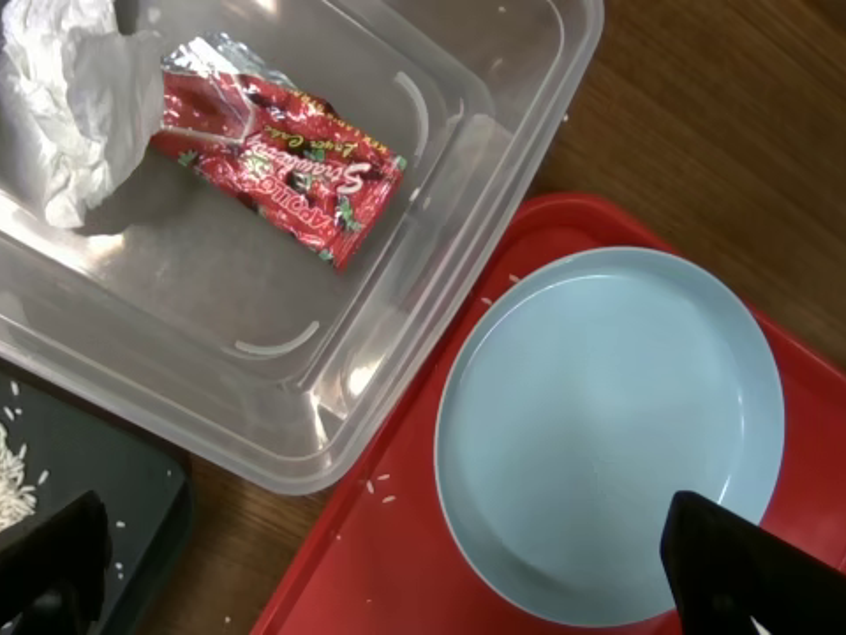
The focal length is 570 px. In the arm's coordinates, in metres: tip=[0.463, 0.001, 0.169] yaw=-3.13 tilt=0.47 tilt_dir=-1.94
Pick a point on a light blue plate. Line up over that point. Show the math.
Light blue plate: pixel (614, 408)
Going straight down, the gripper lands at: (341, 427)
Error right in the image ≈ 0.151 m
Error up in the image ≈ -0.016 m (measured in the arm's xy plane; from this camera angle, the point appears above the landing spot)
Image right, in the arm's axes = (cos(yaw), sin(yaw)) = (cos(-3.13), sin(-3.13)) = (-1.000, -0.012)
Image up, in the arm's axes = (-sin(yaw), cos(yaw)) = (0.012, -1.000)
Move = error right * image right + error up * image up = 0.151 * (-1.000, -0.012) + (-0.016) * (0.012, -1.000) = (-0.151, 0.014) m
Goal = tip + move = (0.463, 0.001) + (-0.151, 0.014) = (0.312, 0.015) m
Distance to move = sqrt((-0.151)^2 + 0.014^2) = 0.152 m
Lined up before moving (within 0.02 m)? 0.152 >= 0.02, so no
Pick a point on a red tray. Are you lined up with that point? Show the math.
Red tray: pixel (379, 579)
Going straight down, the gripper lands at: (341, 427)
Error right in the image ≈ 0.030 m
Error up in the image ≈ -0.097 m
Image right, in the arm's axes = (cos(yaw), sin(yaw)) = (cos(-3.13), sin(-3.13)) = (-1.000, -0.012)
Image up, in the arm's axes = (-sin(yaw), cos(yaw)) = (0.012, -1.000)
Move = error right * image right + error up * image up = 0.030 * (-1.000, -0.012) + (-0.097) * (0.012, -1.000) = (-0.031, 0.097) m
Goal = tip + move = (0.463, 0.001) + (-0.031, 0.097) = (0.432, 0.098) m
Distance to move = sqrt((-0.031)^2 + 0.097^2) = 0.102 m
Lined up (within 0.02 m)? 0.102 >= 0.02, so no
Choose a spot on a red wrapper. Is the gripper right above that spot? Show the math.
Red wrapper: pixel (258, 134)
Going straight down, the gripper lands at: (341, 427)
Error right in the image ≈ -0.028 m
Error up in the image ≈ 0.104 m
Image right, in the arm's axes = (cos(yaw), sin(yaw)) = (cos(-3.13), sin(-3.13)) = (-1.000, -0.012)
Image up, in the arm's axes = (-sin(yaw), cos(yaw)) = (0.012, -1.000)
Move = error right * image right + error up * image up = -0.028 * (-1.000, -0.012) + 0.104 * (0.012, -1.000) = (0.029, -0.104) m
Goal = tip + move = (0.463, 0.001) + (0.029, -0.104) = (0.492, -0.103) m
Distance to move = sqrt(0.029^2 + (-0.104)^2) = 0.108 m
Lined up (within 0.02 m)? 0.108 >= 0.02, so no
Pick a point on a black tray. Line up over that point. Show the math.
Black tray: pixel (101, 457)
Going straight down, the gripper lands at: (341, 427)
Error right in the image ≈ -0.096 m
Error up in the image ≈ -0.033 m
Image right, in the arm's axes = (cos(yaw), sin(yaw)) = (cos(-3.13), sin(-3.13)) = (-1.000, -0.012)
Image up, in the arm's axes = (-sin(yaw), cos(yaw)) = (0.012, -1.000)
Move = error right * image right + error up * image up = -0.096 * (-1.000, -0.012) + (-0.033) * (0.012, -1.000) = (0.096, 0.034) m
Goal = tip + move = (0.463, 0.001) + (0.096, 0.034) = (0.559, 0.035) m
Distance to move = sqrt(0.096^2 + 0.034^2) = 0.102 m
Lined up before moving (within 0.02 m)? 0.102 >= 0.02, so no
